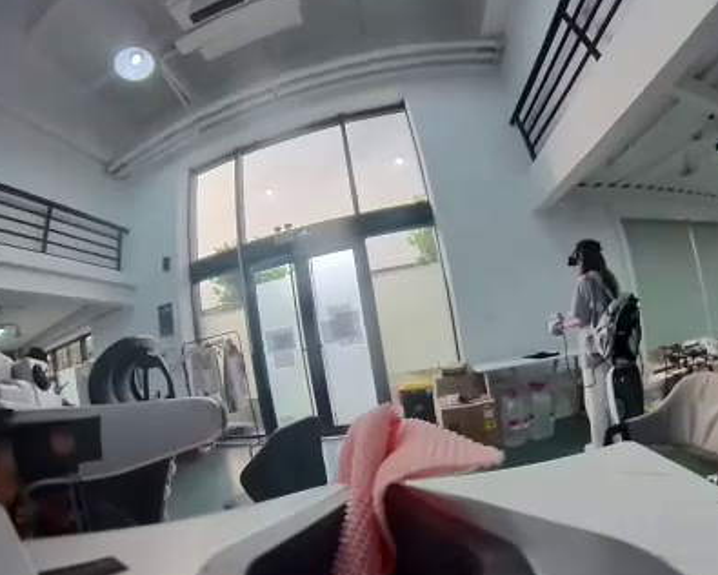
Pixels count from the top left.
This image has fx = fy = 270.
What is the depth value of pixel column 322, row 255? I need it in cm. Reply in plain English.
About 363 centimetres.
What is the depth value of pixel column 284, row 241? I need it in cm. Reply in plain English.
About 374 centimetres.
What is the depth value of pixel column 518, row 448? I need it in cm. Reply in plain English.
About 188 centimetres.
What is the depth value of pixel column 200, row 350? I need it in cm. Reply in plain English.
About 333 centimetres.
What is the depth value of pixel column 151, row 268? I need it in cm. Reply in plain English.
About 380 centimetres.
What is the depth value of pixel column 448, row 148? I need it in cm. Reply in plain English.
About 336 centimetres.
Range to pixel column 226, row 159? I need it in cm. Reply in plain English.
428 centimetres or so.
